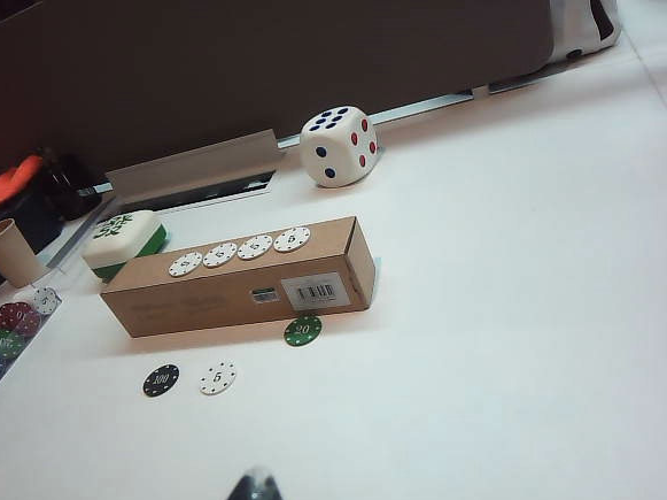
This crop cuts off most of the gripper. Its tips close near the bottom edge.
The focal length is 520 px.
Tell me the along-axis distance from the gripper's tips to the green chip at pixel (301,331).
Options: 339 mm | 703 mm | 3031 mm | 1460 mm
339 mm
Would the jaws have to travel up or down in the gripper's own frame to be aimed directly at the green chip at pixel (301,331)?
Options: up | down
down
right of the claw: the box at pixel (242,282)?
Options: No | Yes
No
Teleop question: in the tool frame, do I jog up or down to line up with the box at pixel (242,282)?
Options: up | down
down
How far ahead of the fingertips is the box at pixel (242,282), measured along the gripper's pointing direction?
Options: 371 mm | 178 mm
371 mm
